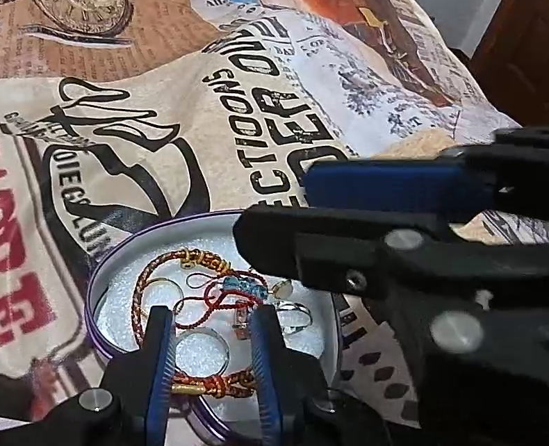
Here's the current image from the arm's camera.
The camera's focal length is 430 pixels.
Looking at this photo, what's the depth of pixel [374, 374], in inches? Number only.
6.6
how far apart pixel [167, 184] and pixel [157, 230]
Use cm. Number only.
4.7
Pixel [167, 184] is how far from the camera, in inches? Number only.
8.3
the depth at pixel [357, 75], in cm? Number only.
31.7
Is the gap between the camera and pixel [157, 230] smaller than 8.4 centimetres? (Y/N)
N
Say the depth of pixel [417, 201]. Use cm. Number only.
11.5
